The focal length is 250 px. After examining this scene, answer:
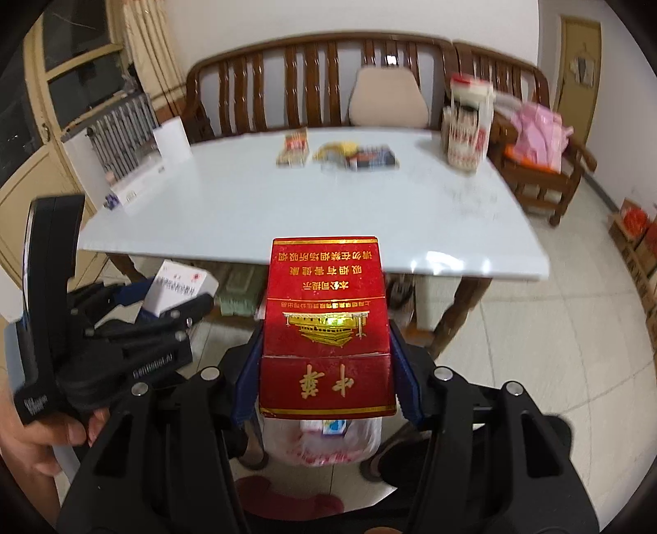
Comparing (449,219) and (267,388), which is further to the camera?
(449,219)

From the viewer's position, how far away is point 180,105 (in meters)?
1.17

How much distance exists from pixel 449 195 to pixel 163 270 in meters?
0.42

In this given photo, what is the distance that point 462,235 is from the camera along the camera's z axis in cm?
32.4

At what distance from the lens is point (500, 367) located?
64.2 centimetres

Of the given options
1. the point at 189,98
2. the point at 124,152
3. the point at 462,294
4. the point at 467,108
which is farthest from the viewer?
the point at 189,98

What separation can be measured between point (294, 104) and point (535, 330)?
164.5 centimetres

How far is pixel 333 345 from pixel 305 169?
0.44 meters

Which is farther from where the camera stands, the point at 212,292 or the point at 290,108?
the point at 290,108

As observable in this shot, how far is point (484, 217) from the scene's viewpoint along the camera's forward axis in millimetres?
344

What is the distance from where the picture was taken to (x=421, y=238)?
1.072 feet

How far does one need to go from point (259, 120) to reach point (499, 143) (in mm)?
1329

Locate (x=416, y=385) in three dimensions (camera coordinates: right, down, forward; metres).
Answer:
(0.028, 0.039, 0.072)

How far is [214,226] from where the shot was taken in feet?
1.27

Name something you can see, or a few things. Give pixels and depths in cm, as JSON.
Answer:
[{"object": "bag", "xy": [325, 446], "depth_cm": 47.3}]

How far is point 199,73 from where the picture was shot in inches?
44.29

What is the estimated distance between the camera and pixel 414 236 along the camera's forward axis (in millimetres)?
330

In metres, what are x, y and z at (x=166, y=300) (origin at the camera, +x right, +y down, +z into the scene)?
(-0.132, 0.030, 0.174)
